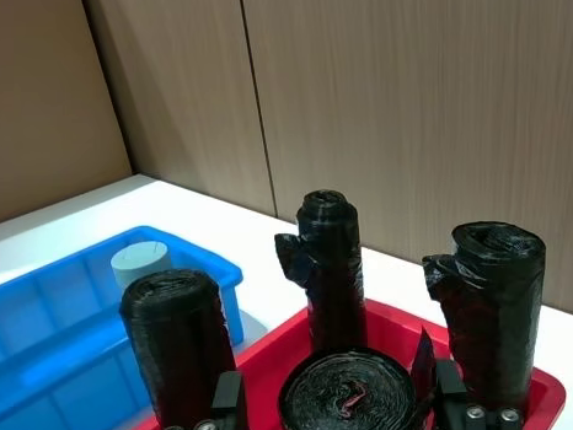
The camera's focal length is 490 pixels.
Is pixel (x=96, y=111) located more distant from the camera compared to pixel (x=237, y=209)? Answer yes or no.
Yes.

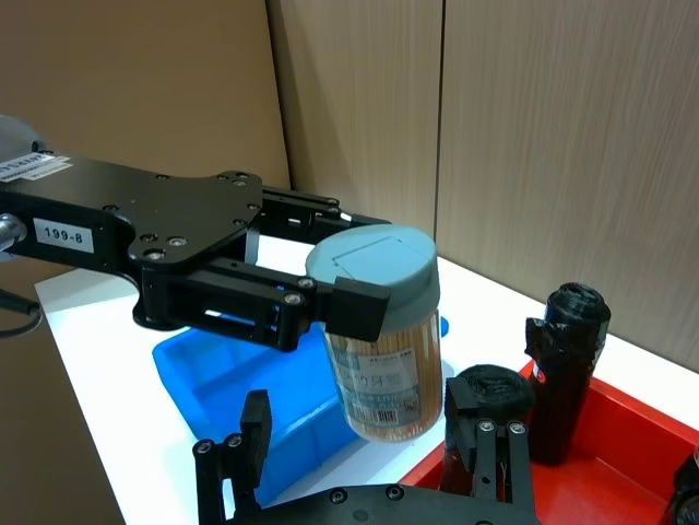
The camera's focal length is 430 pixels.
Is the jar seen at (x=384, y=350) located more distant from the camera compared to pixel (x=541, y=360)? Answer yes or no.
No.

